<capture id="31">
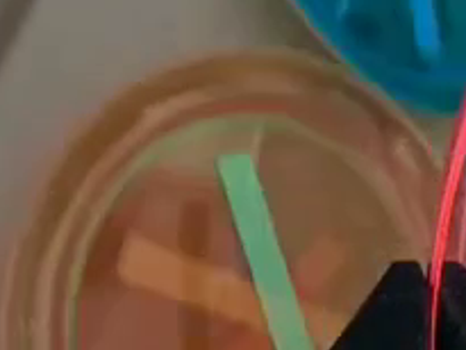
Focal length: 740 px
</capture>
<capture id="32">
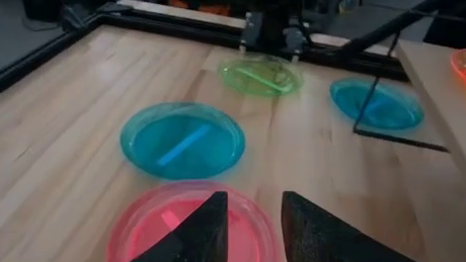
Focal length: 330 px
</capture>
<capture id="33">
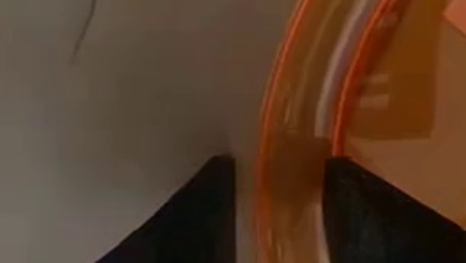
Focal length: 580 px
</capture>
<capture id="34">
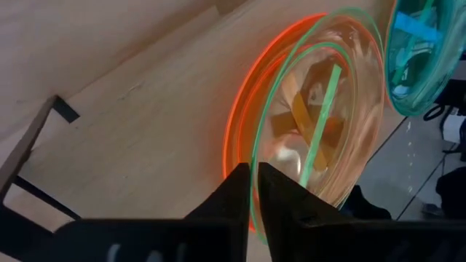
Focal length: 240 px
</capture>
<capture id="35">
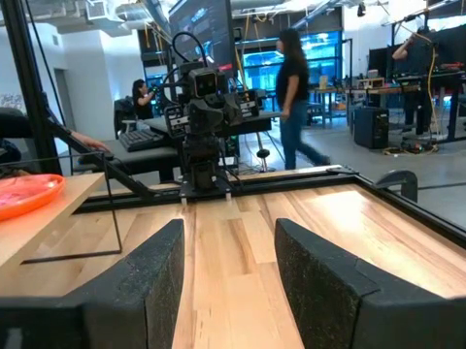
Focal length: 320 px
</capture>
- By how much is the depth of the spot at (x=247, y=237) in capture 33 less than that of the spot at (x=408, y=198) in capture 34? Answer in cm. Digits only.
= 246.1
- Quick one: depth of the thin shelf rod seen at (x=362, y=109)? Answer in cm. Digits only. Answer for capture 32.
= 48.2
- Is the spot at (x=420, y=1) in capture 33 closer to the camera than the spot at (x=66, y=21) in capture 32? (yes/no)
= yes
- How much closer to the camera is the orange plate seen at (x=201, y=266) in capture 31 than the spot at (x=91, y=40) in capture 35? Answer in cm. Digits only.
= 438.6
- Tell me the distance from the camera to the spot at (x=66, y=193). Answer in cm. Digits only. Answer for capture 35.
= 40.5
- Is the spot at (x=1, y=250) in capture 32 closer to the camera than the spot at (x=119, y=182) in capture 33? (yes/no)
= no
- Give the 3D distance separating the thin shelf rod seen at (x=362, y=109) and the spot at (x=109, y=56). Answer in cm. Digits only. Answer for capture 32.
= 43.6
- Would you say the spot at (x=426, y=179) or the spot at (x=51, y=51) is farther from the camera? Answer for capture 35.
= spot at (x=51, y=51)
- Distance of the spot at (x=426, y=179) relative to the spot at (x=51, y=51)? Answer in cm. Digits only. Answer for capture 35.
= 512.5
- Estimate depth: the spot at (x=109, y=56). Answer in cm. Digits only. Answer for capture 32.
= 58.9
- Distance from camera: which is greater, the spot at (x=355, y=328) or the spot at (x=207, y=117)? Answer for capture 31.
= spot at (x=207, y=117)
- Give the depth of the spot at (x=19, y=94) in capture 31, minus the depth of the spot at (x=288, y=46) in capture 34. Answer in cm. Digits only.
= 7.2
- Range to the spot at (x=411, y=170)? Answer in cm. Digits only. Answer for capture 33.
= 10.7
